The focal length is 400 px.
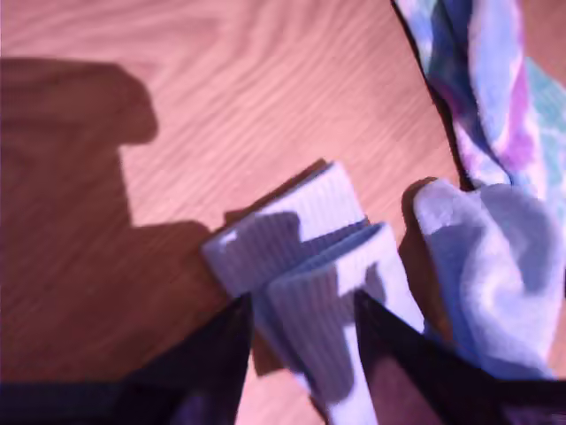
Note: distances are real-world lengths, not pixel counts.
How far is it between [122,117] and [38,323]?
78mm

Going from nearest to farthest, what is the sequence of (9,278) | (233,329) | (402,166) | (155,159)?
(233,329)
(9,278)
(155,159)
(402,166)

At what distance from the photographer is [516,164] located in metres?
0.206

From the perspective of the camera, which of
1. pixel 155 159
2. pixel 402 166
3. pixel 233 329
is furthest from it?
pixel 402 166

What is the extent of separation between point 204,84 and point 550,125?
0.193m

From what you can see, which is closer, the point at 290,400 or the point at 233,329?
the point at 233,329

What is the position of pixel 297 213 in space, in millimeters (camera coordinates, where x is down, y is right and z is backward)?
(-1, 3, -164)

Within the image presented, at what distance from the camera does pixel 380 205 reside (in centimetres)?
19.7

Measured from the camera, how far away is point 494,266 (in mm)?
164

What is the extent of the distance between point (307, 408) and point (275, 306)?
52 millimetres

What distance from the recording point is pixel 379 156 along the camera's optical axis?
0.200m

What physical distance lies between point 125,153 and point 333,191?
3.32 inches

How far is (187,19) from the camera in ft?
0.549

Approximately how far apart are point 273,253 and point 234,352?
0.058 metres

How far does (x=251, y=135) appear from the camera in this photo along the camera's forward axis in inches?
6.81

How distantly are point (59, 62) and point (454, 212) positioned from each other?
0.561 ft

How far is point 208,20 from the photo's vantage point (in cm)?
17.1

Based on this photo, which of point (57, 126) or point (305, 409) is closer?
point (57, 126)

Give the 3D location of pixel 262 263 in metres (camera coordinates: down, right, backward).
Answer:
(0.018, -0.011, -0.159)

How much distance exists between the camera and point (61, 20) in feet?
0.482

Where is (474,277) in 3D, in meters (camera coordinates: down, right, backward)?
(0.024, 0.075, -0.163)

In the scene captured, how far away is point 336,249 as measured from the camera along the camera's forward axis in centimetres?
16.3
